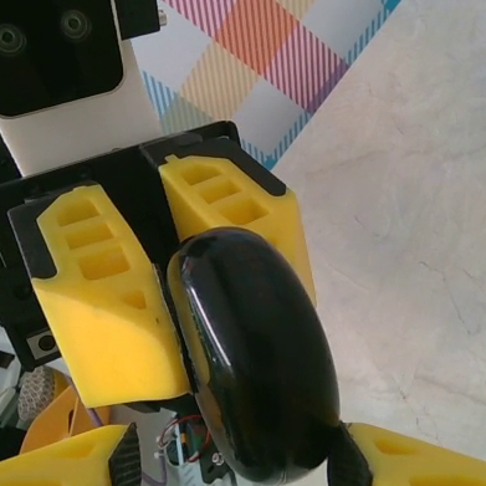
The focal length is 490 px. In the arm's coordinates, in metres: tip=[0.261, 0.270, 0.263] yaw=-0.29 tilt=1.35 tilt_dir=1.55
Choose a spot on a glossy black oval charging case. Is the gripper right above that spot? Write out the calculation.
Glossy black oval charging case: pixel (257, 344)
Where the gripper would land: (233, 449)
Error right in the image ≈ 0.019 m
Error up in the image ≈ 0.009 m
Image right, in the arm's axes = (cos(yaw), sin(yaw)) = (cos(-0.29), sin(-0.29)) = (0.958, -0.286)
Image up, in the arm's axes = (-sin(yaw), cos(yaw)) = (0.286, 0.958)
Move = error right · image right + error up · image up = 0.019 · (0.958, -0.286) + 0.009 · (0.286, 0.958) = (0.021, 0.003) m
New position = tip + move = (0.261, 0.270) + (0.021, 0.003) = (0.282, 0.273) m
Distance to move = √(0.021² + 0.003²) = 0.021 m
Lined up (within 0.02 m)? 0.021 ≥ 0.02, so no
